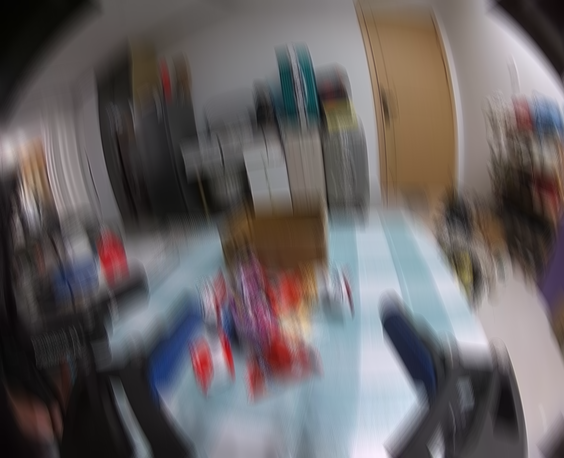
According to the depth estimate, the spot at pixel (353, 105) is 2.1 metres from the camera.
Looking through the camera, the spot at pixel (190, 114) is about 2.1 metres away.
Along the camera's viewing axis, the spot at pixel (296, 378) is 0.3 metres out.
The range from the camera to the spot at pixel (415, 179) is 2.4 metres.
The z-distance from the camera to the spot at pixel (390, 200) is 2.4 metres.
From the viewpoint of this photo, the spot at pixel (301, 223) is 0.6 metres away.
